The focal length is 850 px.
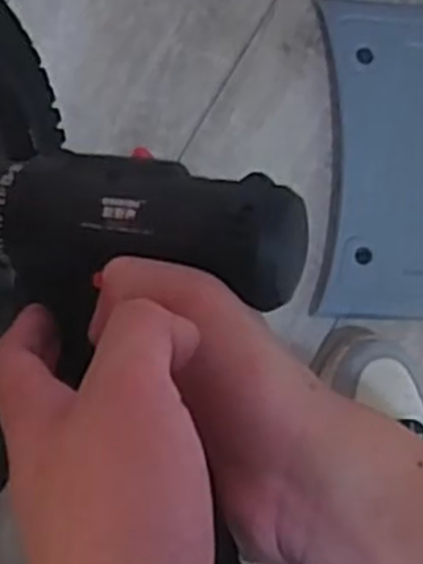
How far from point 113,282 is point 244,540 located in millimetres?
101

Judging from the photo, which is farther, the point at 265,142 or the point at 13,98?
the point at 265,142

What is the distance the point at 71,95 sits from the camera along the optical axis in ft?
2.493

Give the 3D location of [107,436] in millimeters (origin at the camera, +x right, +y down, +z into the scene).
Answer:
(-26, 39, 210)

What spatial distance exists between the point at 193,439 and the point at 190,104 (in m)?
0.595

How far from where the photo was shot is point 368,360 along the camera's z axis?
720 millimetres

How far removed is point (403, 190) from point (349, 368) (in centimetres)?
18.0

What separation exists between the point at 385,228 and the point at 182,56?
0.238 metres

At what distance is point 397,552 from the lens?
251 millimetres

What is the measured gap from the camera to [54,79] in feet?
2.490

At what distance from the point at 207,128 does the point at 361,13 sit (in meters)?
0.175

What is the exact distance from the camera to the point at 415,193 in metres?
0.799

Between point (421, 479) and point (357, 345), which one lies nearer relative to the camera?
point (421, 479)

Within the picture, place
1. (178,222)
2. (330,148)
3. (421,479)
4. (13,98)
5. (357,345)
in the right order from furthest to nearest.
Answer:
(330,148) > (357,345) > (13,98) > (178,222) > (421,479)

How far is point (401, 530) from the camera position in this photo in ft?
0.826

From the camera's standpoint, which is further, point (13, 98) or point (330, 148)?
point (330, 148)

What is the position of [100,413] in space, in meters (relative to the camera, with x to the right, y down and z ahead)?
(-0.029, 0.034, 0.216)

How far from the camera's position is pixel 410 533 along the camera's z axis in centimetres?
25.1

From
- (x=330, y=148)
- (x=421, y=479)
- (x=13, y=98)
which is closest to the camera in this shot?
(x=421, y=479)

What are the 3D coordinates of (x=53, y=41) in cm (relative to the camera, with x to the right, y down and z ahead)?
(-13.9, -20.7, 76.1)

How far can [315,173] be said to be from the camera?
0.797 m

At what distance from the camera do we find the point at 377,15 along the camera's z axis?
81.2 cm

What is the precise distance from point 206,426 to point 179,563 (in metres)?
0.085
